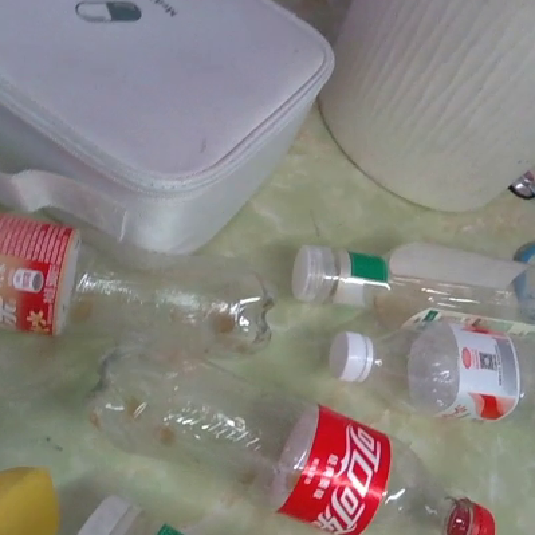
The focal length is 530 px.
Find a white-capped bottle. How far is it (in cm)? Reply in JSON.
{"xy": [439, 369], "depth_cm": 34.0}
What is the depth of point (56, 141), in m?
0.275
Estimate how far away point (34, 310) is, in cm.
26.8
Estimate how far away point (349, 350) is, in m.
0.330
